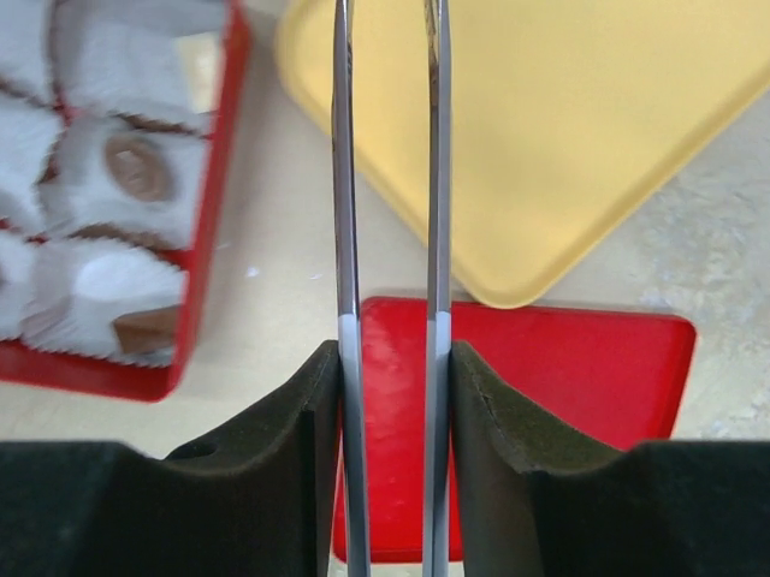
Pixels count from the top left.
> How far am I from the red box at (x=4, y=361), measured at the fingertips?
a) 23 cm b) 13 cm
a
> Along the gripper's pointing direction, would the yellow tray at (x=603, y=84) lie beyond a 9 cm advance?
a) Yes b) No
a
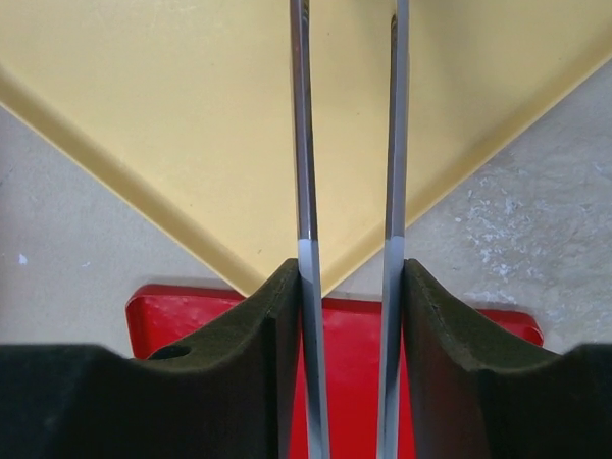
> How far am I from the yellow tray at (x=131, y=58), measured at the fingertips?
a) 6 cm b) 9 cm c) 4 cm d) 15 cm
d
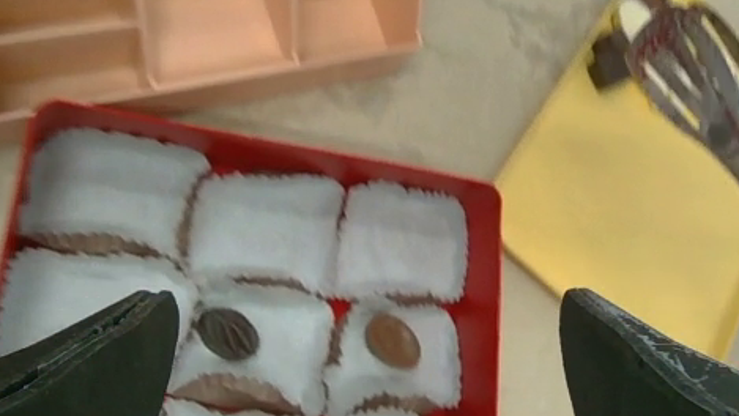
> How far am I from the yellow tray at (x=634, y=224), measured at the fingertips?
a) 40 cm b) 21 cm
a
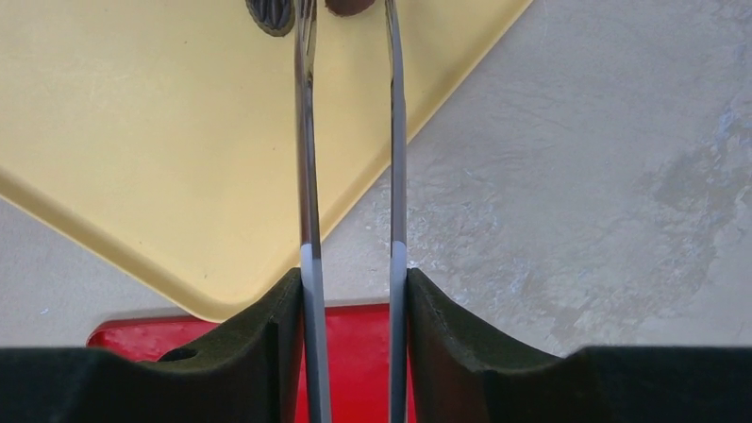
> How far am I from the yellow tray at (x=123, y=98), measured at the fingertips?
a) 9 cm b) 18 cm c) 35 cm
b
